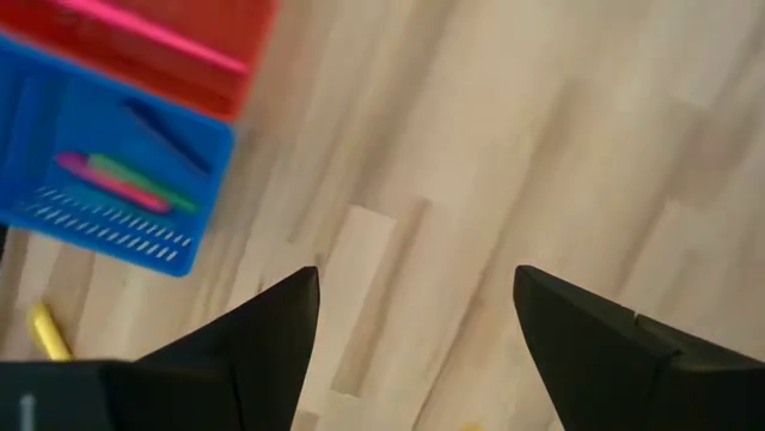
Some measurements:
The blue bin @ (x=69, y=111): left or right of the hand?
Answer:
Pretty sure it's left.
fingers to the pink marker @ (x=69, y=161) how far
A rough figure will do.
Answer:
Looks like 31 centimetres.
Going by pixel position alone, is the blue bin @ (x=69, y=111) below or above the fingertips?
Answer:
In the photo, the blue bin @ (x=69, y=111) is above the fingertips.
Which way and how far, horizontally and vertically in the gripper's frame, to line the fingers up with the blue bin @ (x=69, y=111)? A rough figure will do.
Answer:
It's 25 centimetres left and 3 centimetres up in the gripper's frame.
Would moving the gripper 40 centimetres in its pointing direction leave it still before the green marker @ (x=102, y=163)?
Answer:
no
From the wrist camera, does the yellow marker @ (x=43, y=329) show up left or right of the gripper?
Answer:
The yellow marker @ (x=43, y=329)? left.
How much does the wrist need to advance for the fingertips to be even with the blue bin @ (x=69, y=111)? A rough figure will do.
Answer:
Estimated 20 centimetres.
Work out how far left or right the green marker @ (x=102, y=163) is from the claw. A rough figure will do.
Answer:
23 centimetres left, approximately.
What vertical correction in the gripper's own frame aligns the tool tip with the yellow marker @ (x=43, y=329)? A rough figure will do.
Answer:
You'd move 14 centimetres down.
